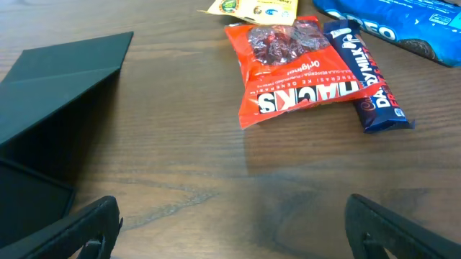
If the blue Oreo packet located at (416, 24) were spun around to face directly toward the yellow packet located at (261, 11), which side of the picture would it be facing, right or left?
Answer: Left.
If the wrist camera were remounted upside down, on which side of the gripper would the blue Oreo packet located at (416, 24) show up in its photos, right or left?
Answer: Left.
